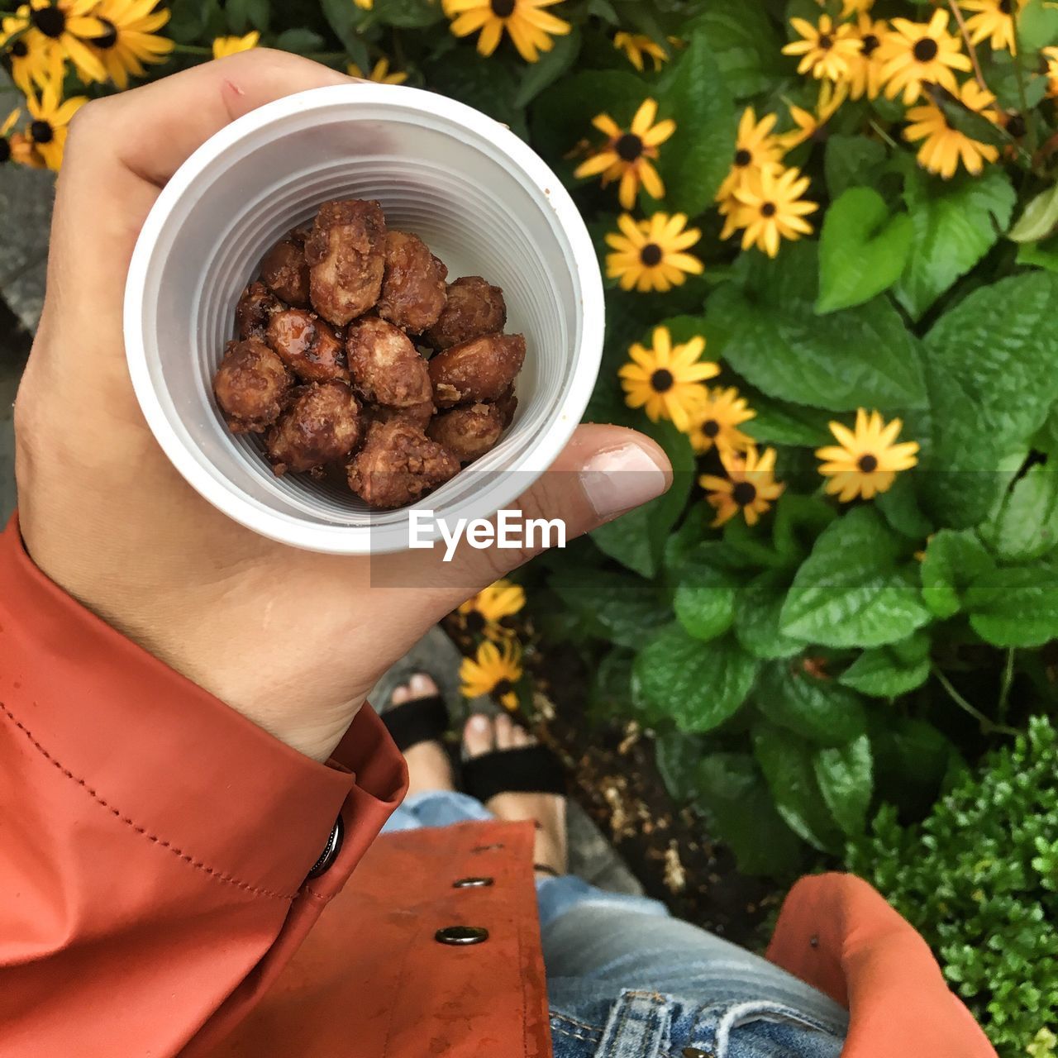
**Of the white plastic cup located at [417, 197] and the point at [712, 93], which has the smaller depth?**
white plastic cup located at [417, 197]

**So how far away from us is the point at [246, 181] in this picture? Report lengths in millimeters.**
211

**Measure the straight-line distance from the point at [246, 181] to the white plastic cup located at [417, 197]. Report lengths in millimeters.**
29

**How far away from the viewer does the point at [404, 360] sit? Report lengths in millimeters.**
210

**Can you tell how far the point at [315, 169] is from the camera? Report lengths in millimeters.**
216

